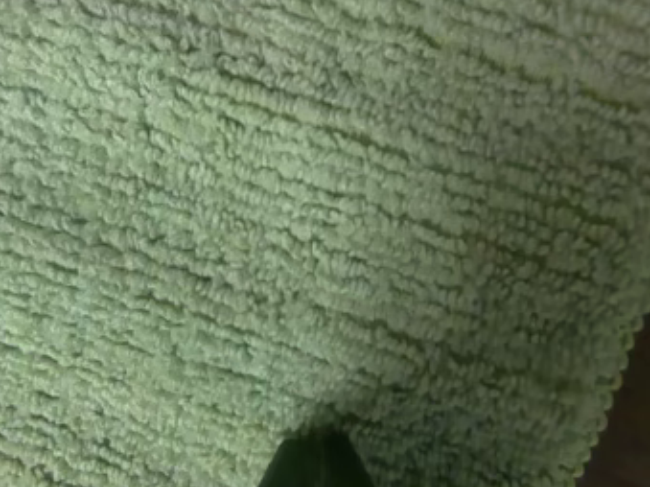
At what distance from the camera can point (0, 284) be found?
0.092 metres

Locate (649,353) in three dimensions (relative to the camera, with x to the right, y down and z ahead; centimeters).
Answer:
(4.3, 1.5, 8.2)

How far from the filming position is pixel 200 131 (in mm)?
83

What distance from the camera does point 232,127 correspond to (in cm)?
8.2

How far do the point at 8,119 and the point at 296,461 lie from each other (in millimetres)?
62

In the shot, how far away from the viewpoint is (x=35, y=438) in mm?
96

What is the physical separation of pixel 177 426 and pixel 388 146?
51 millimetres

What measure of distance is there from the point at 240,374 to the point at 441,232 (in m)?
0.035

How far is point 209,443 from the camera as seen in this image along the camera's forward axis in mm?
92

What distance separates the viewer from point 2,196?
8.9 centimetres

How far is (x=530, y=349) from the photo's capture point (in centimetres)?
8.3

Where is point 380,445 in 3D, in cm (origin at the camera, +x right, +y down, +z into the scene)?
(0.8, 2.9, 8.9)

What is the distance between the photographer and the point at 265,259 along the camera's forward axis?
3.35 inches

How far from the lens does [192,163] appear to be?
8.4 centimetres

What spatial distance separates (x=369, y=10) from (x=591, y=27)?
0.087 feet

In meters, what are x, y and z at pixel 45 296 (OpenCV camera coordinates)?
(-0.042, 0.008, 0.091)

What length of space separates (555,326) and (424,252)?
0.065 feet
